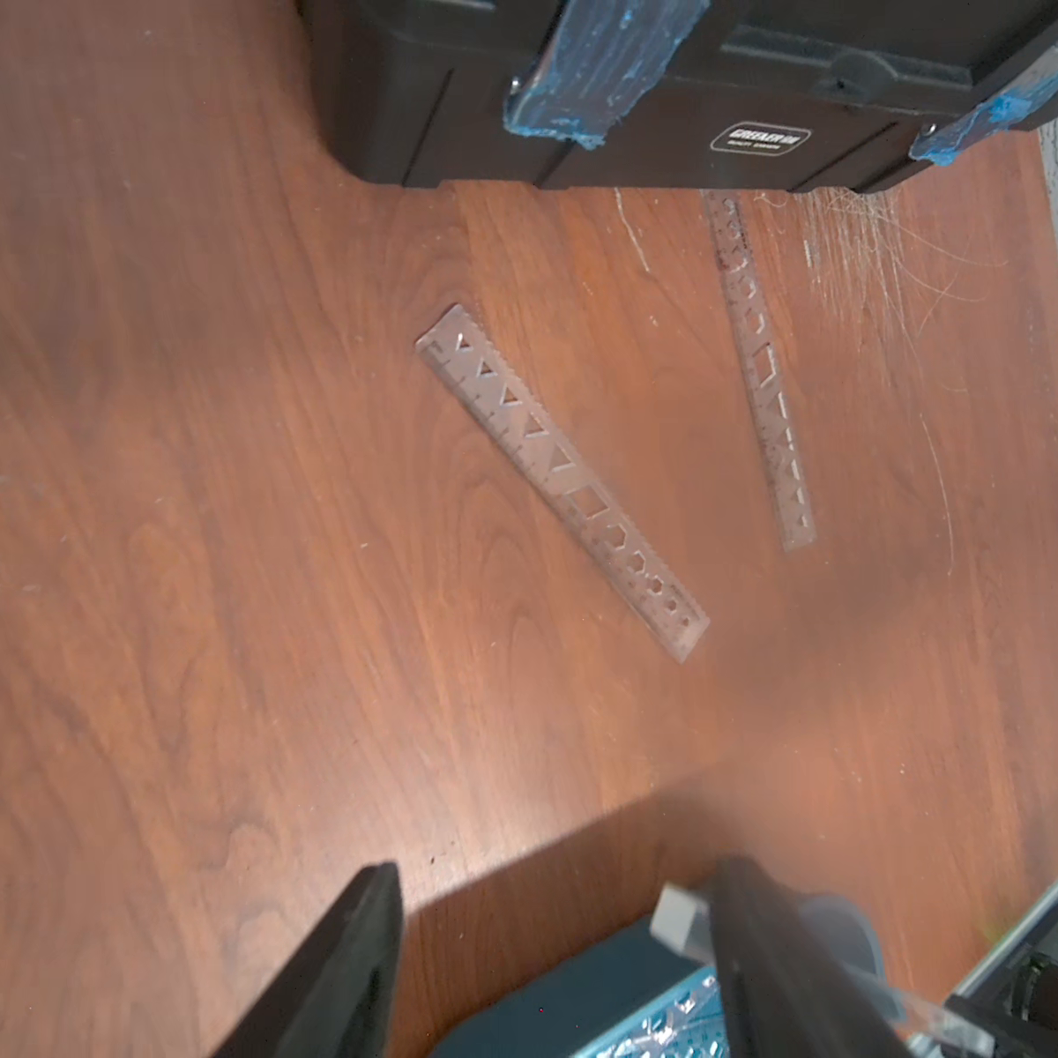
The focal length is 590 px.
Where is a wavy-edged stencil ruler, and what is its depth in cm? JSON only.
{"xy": [454, 346], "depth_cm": 27.8}
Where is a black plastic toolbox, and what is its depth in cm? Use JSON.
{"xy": [853, 75], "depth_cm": 25.5}
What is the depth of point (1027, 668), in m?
0.496
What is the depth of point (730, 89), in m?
0.239
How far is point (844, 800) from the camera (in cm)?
38.6
